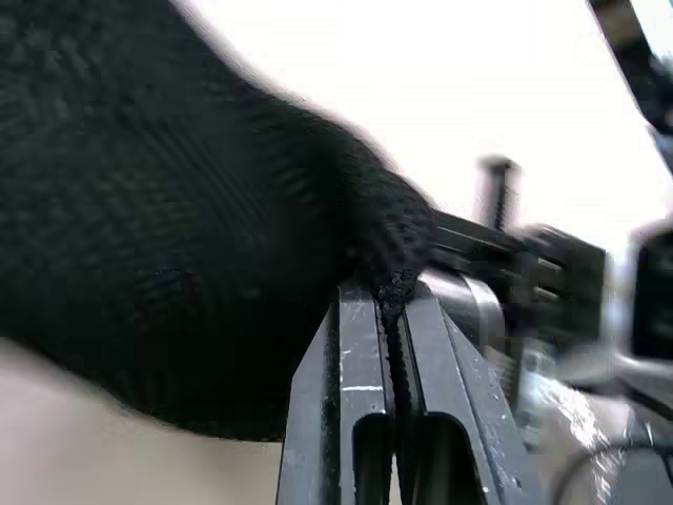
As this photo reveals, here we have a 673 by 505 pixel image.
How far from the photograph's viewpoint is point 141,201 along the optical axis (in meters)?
0.086

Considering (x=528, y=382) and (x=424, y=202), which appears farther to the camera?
(x=528, y=382)

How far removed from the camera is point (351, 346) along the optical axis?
66 mm

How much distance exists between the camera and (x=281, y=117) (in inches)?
4.16

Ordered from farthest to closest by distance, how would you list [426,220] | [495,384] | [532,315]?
[532,315], [426,220], [495,384]

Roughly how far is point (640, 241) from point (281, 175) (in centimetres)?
15.7

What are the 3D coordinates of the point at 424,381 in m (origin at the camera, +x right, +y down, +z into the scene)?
(0.013, 0.019, 0.062)

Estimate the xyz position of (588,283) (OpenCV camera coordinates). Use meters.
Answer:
(0.087, 0.011, 0.142)

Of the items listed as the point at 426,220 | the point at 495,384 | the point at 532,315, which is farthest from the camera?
the point at 532,315

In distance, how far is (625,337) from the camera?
15.4cm

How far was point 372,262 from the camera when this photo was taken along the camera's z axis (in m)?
0.079

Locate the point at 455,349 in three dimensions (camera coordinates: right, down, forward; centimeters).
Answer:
(1.9, 1.6, 6.7)

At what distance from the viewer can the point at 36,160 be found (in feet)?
0.270

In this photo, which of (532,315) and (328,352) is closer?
(328,352)

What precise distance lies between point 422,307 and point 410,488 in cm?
2.9

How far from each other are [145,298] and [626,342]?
0.539 feet

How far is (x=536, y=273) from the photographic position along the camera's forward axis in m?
0.132

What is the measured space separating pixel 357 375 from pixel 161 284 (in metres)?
0.043

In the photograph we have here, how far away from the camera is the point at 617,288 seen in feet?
0.520

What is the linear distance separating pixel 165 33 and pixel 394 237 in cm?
8.3

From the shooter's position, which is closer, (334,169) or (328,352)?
(328,352)

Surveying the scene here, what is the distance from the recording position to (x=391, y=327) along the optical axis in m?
0.075
